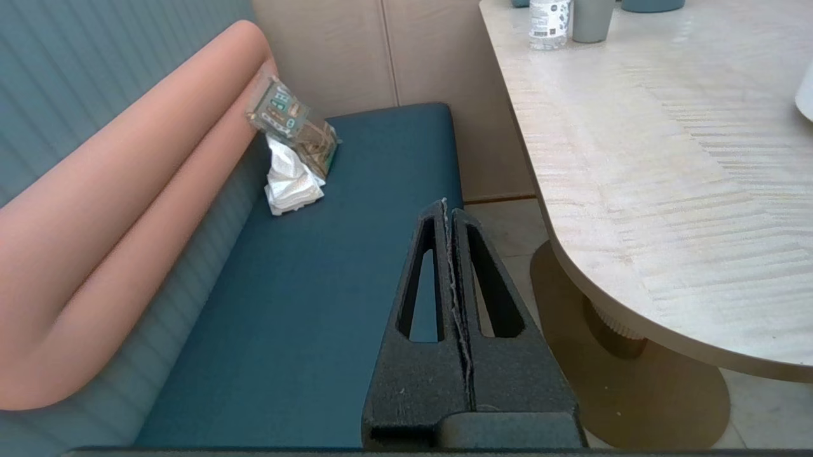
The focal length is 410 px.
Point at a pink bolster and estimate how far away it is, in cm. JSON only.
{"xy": [100, 224], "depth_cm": 58.3}
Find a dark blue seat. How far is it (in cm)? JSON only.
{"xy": [267, 384], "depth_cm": 68.4}
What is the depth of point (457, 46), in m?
1.376
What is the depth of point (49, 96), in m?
0.560
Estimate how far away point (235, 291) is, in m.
0.871
